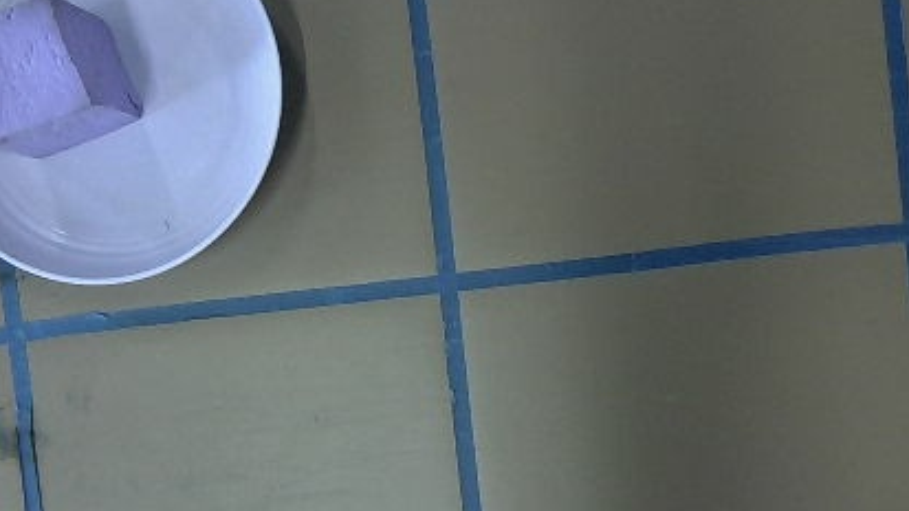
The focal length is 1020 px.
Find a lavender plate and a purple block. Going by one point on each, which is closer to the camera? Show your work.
Lavender plate: pixel (201, 56), depth ≈ 54.3 cm
Purple block: pixel (38, 78), depth ≈ 49.0 cm
Depths: 49.0 < 54.3
Closer: purple block
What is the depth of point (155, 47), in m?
0.546
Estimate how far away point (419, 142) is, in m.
0.540
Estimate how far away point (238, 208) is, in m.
0.523
